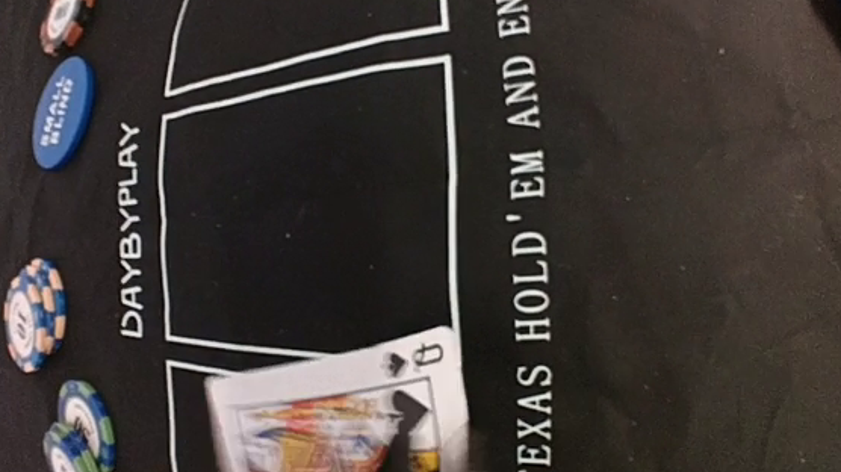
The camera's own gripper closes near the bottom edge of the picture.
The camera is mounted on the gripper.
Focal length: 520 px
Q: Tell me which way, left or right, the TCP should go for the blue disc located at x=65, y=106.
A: I'm going with left.
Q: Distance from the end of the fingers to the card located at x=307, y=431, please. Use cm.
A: It's 4.1 centimetres.
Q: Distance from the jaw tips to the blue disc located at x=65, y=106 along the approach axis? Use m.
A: 0.107 metres from the fingertips.
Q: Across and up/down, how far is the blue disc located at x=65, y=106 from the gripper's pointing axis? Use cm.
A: The gripper should go 15.4 centimetres to the left and 4.5 centimetres up.
